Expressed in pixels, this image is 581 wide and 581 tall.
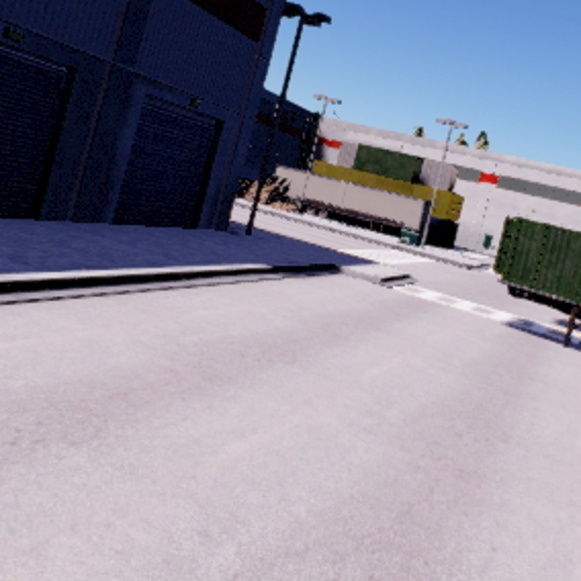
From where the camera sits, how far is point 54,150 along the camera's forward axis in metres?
18.9

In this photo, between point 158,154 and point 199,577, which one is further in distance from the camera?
point 158,154

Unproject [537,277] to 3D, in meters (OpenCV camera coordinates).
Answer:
(8.02, -0.51, 20.73)

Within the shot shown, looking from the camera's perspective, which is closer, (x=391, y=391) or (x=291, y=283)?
(x=391, y=391)

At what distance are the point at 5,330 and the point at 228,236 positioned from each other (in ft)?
53.8

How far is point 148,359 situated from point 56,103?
451 inches

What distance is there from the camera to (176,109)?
23.5 metres

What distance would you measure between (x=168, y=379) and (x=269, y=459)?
2394mm

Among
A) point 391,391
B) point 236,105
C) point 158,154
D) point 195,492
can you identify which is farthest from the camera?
point 236,105

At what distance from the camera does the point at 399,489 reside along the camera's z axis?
7.82 m

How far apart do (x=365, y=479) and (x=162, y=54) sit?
57.4 feet

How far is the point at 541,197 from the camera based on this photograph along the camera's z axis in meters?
67.2

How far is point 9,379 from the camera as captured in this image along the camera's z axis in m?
8.46

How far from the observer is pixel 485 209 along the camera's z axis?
6967 cm

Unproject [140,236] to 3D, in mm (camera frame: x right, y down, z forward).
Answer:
(-4487, -1827, 20587)

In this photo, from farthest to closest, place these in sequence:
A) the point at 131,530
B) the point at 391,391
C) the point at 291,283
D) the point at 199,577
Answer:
the point at 291,283, the point at 391,391, the point at 131,530, the point at 199,577

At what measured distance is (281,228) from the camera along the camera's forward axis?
3976cm

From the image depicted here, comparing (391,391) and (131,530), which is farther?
(391,391)

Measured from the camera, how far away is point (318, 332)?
1459cm

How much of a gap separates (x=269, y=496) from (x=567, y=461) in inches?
208

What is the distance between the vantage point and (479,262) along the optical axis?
48715 mm

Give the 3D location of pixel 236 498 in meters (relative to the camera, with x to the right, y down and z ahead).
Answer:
(-0.47, 1.90, 6.86)

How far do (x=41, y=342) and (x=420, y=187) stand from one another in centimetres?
5554
